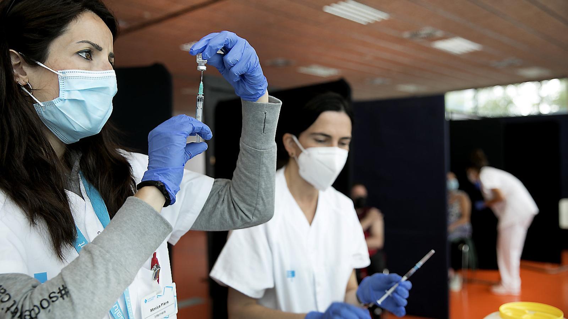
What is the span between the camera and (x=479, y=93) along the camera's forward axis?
430cm

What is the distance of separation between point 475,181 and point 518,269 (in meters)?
1.24

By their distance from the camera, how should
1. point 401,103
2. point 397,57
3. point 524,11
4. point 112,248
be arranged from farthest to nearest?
point 397,57
point 401,103
point 524,11
point 112,248

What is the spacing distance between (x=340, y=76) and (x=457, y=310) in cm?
362

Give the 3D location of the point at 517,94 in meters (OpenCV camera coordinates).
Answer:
(1.10, -0.31, 2.06)

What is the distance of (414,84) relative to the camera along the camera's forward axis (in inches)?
279

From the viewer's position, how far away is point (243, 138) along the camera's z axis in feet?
3.27

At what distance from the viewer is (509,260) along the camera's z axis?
4191mm

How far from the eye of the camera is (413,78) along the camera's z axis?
6473 millimetres

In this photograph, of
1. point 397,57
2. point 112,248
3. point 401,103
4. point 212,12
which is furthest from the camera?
point 397,57

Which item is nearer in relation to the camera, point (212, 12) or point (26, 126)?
point (26, 126)

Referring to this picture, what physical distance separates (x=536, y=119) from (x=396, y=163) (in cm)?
339

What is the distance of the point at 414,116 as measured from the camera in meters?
3.36

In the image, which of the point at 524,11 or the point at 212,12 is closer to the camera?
the point at 524,11

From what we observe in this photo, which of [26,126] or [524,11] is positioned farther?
[524,11]

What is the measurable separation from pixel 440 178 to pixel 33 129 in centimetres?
296

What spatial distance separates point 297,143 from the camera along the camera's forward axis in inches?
64.4

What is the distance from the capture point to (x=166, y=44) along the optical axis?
3949mm

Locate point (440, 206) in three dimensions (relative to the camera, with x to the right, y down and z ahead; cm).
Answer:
(118, 36, 330)

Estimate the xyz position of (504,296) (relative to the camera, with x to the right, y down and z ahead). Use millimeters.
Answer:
(1133, 701, 2236)

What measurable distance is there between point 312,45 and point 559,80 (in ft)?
8.19

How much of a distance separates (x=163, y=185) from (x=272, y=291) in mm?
875

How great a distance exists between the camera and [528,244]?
19.0ft
